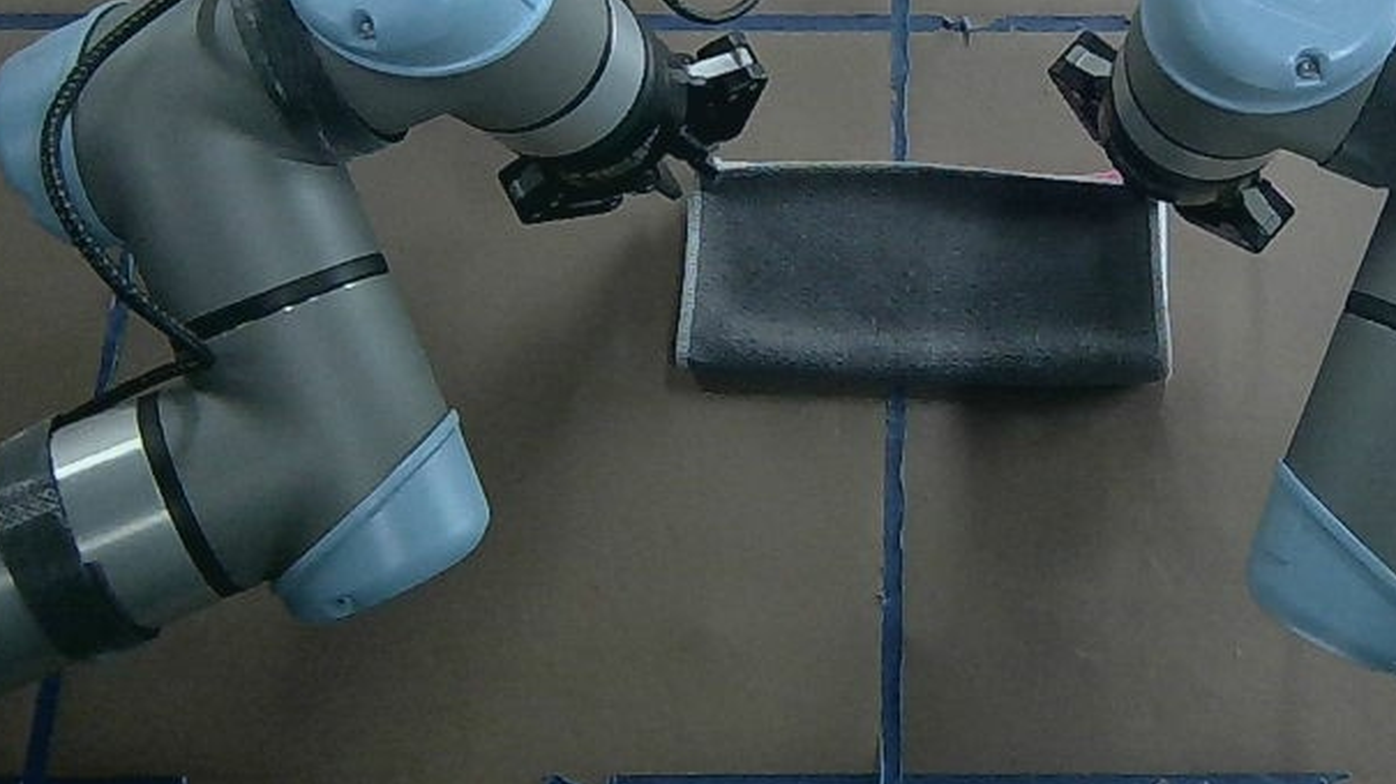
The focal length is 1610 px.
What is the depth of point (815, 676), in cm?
77.2
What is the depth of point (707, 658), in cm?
77.7
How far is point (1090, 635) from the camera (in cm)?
78.3
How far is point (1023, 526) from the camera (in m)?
0.799
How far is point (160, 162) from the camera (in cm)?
52.1
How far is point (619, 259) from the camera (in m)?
0.850
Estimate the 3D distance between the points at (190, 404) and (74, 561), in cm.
5.8
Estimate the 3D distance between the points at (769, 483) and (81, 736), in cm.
34.2
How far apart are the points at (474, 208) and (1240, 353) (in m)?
0.409
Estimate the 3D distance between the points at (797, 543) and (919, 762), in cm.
11.9
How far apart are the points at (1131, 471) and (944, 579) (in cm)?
10.8
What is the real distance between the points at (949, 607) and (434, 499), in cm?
31.2
